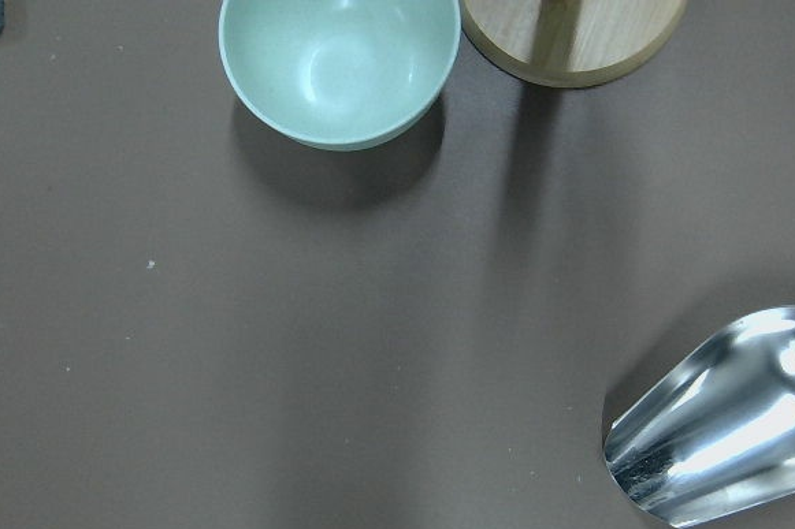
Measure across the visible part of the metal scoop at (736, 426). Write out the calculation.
Physical size: about 9.7 cm
Endpoints: (708, 340), (762, 502)
Apparent size = sqrt((762 - 708)^2 + (502 - 340)^2) = 171 px
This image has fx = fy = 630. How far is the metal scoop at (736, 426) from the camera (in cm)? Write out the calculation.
Distance = focal length * physical size / apparent size = 630 * 9.7 / 171 = 35.7 cm
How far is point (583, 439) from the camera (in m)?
0.38
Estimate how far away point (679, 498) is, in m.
0.36
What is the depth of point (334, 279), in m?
0.39
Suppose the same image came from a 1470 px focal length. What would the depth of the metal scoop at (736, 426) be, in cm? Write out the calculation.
Distance = focal length * physical size / apparent size = 1470 * 9.7 / 171 = 83.4 cm
